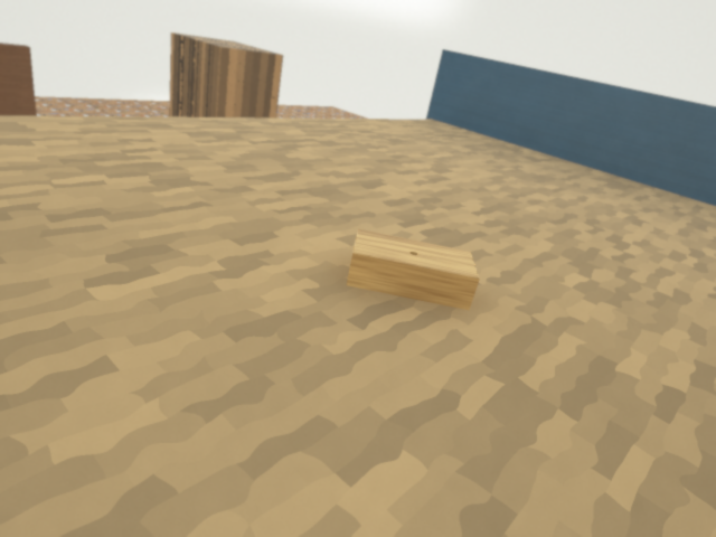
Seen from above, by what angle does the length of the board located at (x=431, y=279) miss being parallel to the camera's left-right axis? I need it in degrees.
4 degrees

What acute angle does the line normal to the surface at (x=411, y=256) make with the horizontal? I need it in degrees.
89 degrees

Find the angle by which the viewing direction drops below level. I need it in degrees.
25 degrees

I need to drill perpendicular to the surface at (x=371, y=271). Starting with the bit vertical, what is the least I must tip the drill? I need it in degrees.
90 degrees

